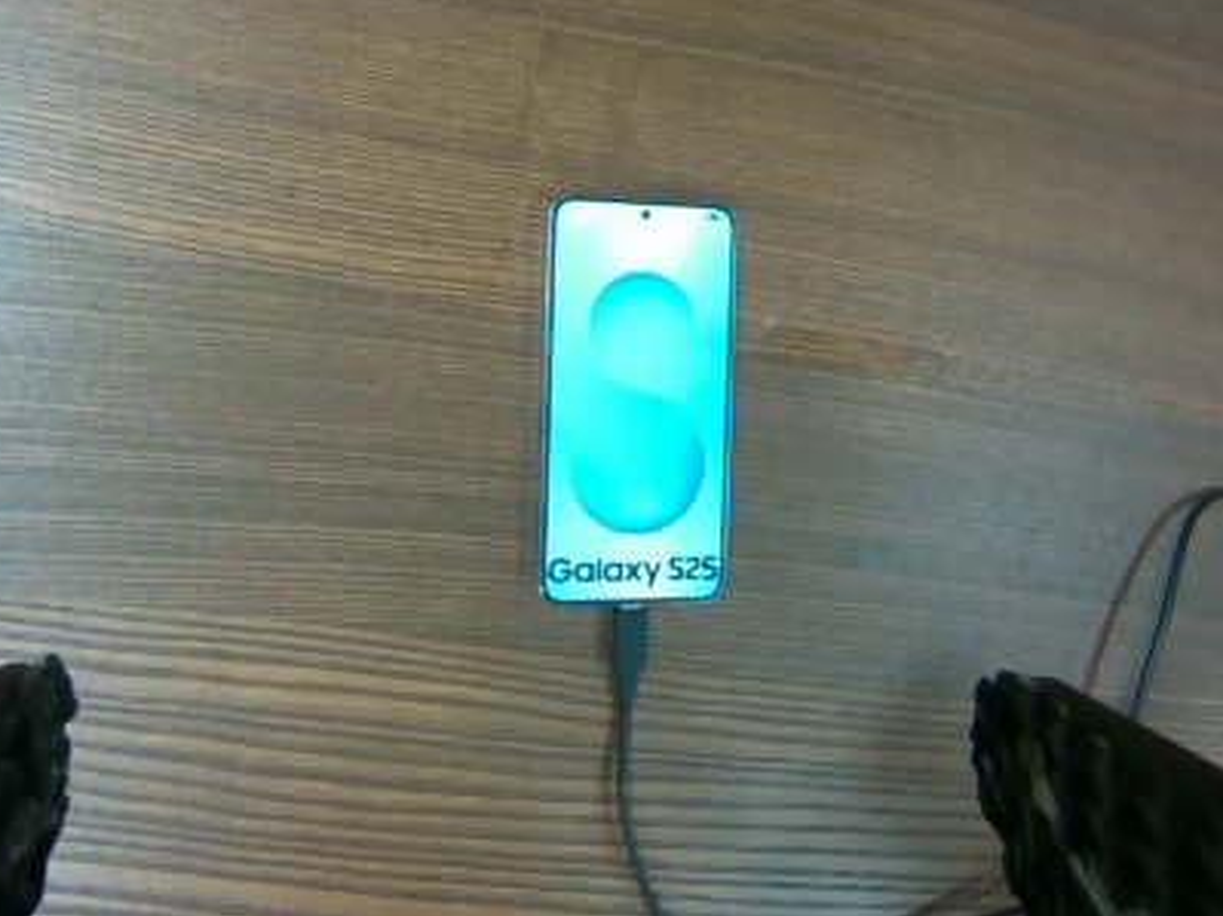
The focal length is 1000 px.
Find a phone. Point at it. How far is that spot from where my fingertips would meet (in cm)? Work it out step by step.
Where the fingertips would meet: at (531, 721), depth ≈ 9.5 cm
Phone: at (639, 255), depth ≈ 35.6 cm
Forward = object depth − fingertip depth = 35.6 − 9.5 = 26.1 cm
Right of the fingertips ≈ 3.6 cm
Down from the fingertips ≈ -7.5 cm
Distance = √(forward² + right² + down²) = √(26.1² + 3.6² + (-7.5)²) = 27.4 cm
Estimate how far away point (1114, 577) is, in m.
0.416
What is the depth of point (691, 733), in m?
0.374
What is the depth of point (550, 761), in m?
0.362
